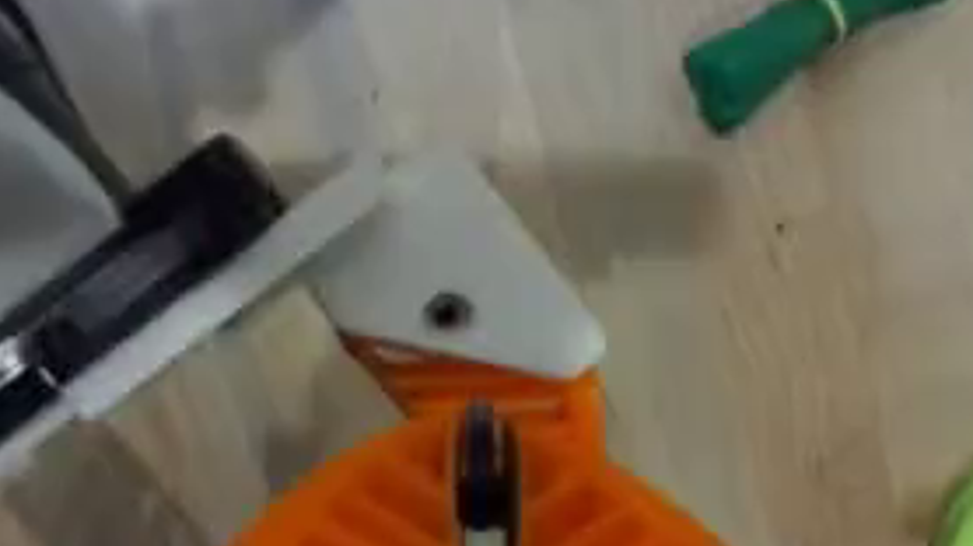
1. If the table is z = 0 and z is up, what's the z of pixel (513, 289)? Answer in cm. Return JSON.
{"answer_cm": 18.0}
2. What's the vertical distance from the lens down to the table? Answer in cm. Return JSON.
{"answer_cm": 42.7}
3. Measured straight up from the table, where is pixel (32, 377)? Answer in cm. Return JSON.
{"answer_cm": 19.1}
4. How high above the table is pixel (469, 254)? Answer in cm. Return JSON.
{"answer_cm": 18.0}
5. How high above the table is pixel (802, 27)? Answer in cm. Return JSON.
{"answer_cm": 2.3}
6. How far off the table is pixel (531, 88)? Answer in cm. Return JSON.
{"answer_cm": 0.0}
